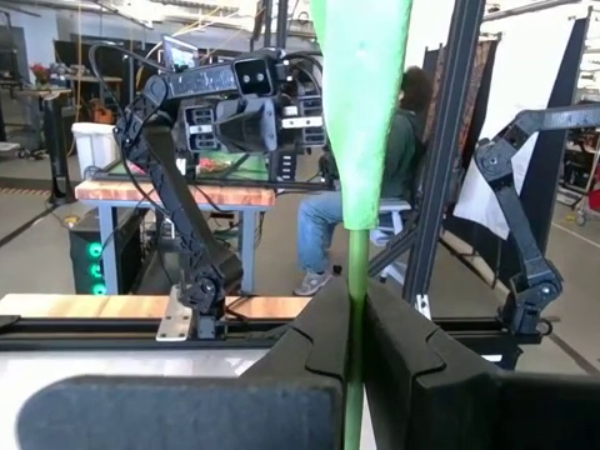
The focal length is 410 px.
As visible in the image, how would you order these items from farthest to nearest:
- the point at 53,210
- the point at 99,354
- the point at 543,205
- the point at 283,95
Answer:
the point at 53,210 > the point at 543,205 > the point at 99,354 > the point at 283,95

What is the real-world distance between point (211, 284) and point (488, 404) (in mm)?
640

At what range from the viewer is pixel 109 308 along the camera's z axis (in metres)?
0.79

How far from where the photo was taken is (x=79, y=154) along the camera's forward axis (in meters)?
4.47

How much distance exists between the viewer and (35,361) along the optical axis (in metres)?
0.64

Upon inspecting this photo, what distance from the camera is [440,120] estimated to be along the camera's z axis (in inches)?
24.30

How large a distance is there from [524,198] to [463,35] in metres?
2.17

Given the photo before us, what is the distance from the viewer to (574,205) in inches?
183.01

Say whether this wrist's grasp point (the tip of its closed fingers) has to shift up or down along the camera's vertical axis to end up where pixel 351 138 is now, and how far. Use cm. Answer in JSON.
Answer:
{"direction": "up", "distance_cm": 3.8}

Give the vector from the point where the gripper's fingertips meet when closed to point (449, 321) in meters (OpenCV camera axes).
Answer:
(0.285, 0.174, 0.686)

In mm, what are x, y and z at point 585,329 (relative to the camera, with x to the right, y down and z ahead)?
(1766, 645, 2398)

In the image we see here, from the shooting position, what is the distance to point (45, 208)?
3794mm

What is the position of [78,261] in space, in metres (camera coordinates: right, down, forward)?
(-1.163, 0.194, 2.166)

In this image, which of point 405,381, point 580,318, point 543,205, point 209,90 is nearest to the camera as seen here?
point 405,381

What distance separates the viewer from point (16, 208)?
372.7 centimetres

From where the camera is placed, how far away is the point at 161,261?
2.46 m

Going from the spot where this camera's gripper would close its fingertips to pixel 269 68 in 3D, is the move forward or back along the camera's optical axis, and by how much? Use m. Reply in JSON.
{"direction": "forward", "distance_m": 0.358}

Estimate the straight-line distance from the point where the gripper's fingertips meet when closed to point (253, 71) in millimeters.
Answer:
424

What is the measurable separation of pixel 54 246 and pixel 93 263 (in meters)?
1.20

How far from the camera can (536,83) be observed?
2268 millimetres

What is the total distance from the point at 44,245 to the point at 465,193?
3135 millimetres

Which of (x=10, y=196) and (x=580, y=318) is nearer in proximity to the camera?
(x=580, y=318)

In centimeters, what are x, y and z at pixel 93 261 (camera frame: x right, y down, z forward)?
(-106.9, 19.2, 213.5)

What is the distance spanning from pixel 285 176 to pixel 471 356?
1915 millimetres

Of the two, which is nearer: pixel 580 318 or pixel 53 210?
pixel 580 318

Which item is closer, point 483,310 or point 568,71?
point 568,71

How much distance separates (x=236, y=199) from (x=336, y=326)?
1664 millimetres
